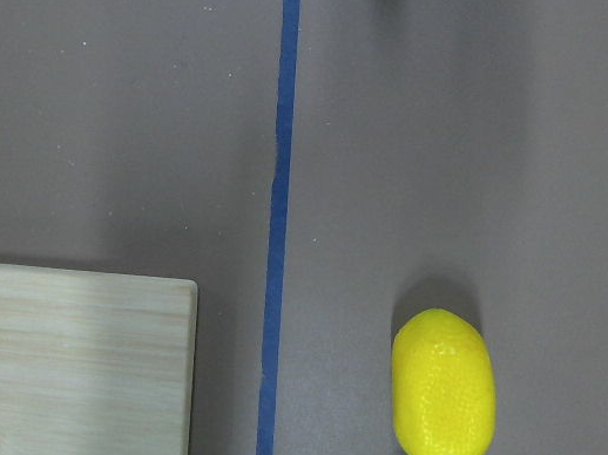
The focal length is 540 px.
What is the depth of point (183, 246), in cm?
32.4
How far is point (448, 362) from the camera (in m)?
0.271
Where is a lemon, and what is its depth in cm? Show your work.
Pixel: (443, 375)
Edges: (393, 385), (493, 385)
Span in the image = 493 - 393 = 100 px
Physical span: about 5.0 cm
Depth = focal length * physical span / span in the image = 540 * 5.0 / 100 = 27.0 cm
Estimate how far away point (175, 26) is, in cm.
32.4
